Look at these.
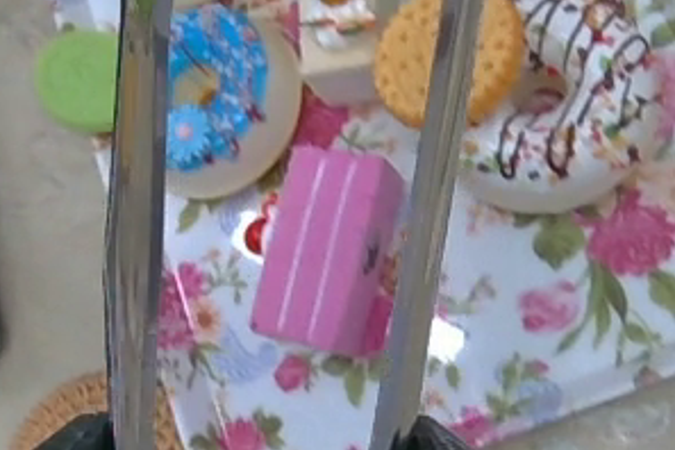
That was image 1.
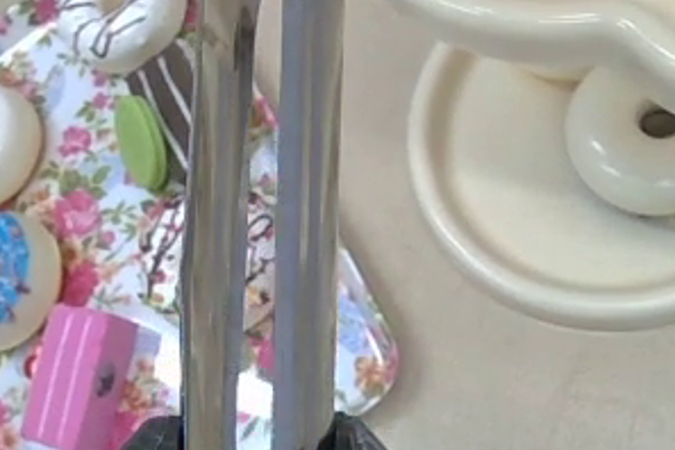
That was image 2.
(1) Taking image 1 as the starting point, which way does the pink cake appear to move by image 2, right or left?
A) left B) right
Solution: A
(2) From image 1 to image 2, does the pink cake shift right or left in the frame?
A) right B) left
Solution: B
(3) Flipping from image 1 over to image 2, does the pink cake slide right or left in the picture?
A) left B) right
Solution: A
